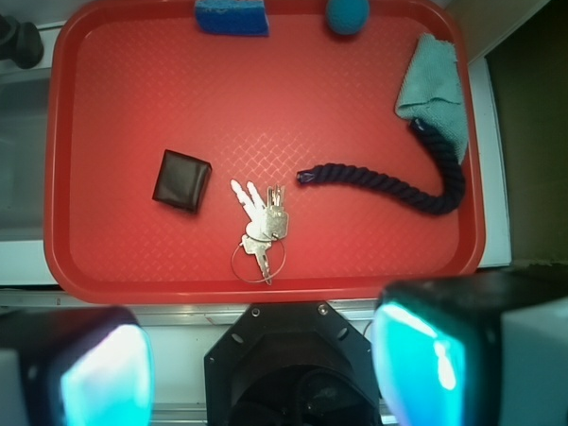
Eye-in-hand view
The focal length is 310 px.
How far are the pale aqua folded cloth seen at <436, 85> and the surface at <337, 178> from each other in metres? 0.136 meters
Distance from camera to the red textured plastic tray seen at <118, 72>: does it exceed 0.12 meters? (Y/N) Y
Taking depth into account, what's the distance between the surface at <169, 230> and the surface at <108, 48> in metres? 0.197 meters
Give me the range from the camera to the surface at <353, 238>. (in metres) 0.296 meters
